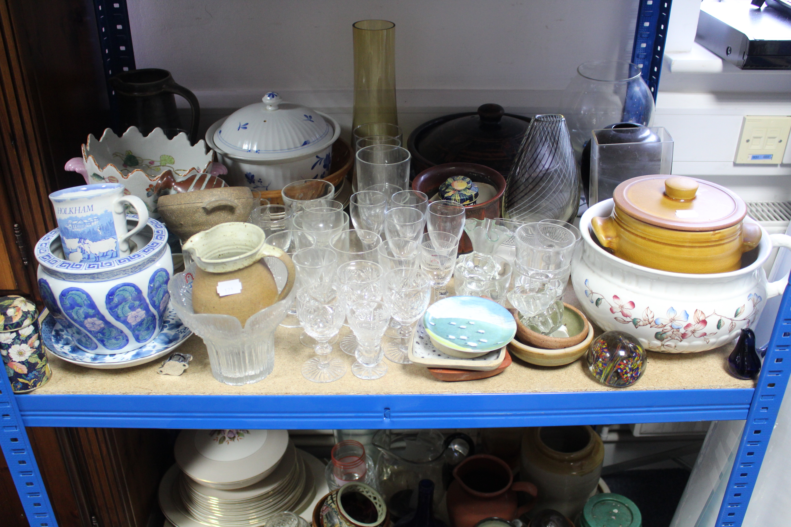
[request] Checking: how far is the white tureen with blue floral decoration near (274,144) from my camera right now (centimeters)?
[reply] About 121.8 cm.
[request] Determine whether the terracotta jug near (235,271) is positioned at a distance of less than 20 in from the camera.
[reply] no
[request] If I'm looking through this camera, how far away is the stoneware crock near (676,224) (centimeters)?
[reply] The stoneware crock near (676,224) sits about 100.3 cm away.
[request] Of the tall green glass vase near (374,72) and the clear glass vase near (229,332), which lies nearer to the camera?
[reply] Looks like the clear glass vase.
